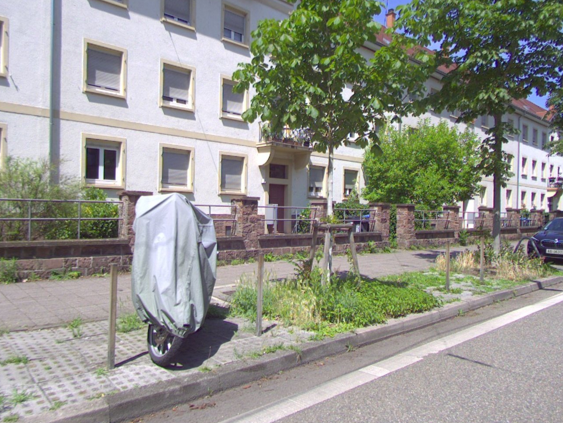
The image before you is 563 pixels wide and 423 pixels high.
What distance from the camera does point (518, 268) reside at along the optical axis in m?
10.2

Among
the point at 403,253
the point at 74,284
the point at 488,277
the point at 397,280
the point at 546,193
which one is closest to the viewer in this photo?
the point at 74,284

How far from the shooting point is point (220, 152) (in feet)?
57.0

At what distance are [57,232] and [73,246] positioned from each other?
2.01 ft

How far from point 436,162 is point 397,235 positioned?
8.96 meters

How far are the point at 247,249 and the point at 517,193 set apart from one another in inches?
1448

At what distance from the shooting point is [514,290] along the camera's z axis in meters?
8.64

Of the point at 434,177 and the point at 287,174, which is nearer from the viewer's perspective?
the point at 287,174

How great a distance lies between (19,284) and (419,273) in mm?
8099

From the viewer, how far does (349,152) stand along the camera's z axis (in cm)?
2317

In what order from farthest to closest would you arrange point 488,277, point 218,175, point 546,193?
1. point 546,193
2. point 218,175
3. point 488,277

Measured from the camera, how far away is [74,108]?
13.3m

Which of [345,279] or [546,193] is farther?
[546,193]

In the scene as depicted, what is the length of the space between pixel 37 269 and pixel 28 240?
505 millimetres

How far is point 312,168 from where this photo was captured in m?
21.5

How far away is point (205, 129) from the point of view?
16833 mm

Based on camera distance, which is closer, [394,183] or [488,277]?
[488,277]

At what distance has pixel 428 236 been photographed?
54.9 ft

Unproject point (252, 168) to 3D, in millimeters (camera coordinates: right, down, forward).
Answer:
(-1247, -1776, 18553)

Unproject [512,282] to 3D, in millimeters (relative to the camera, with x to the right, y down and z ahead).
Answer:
(4685, 1386, 9265)

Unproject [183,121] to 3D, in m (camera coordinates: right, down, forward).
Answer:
(-3.69, -3.27, 16.10)

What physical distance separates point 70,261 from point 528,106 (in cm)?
4900

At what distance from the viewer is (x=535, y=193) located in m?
44.0
